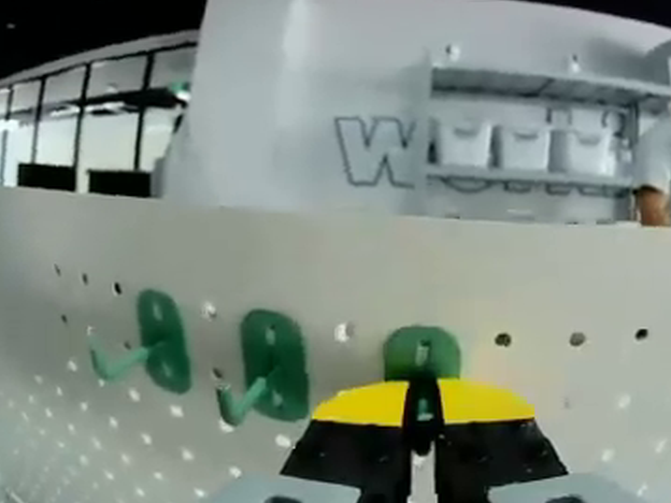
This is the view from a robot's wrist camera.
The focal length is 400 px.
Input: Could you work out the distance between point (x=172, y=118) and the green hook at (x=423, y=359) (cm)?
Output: My estimate is 392 cm.
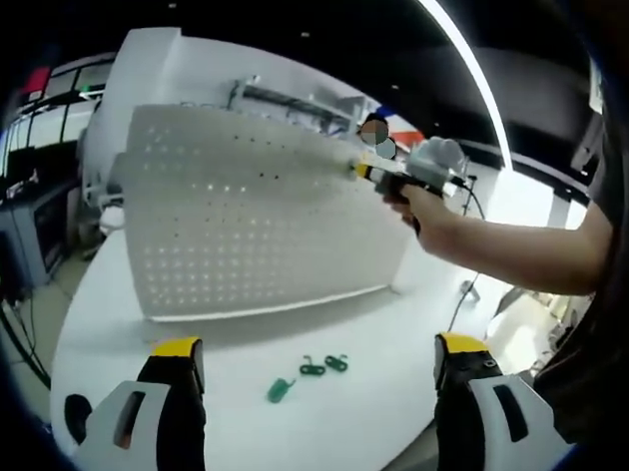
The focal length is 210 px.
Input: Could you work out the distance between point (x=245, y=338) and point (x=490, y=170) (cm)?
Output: My estimate is 606 cm.
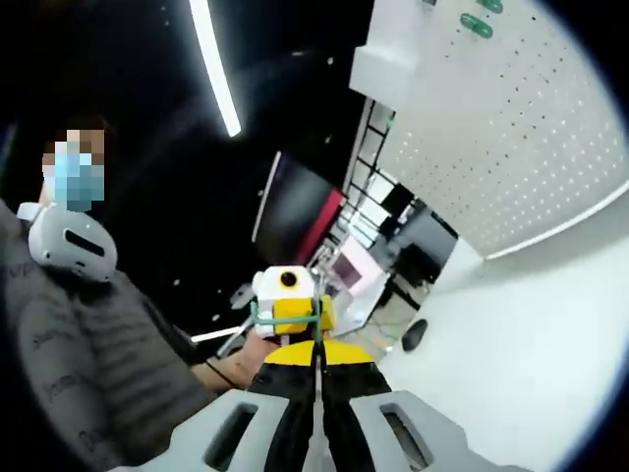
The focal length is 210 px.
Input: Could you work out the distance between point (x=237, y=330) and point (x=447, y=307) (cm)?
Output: My estimate is 550 cm.
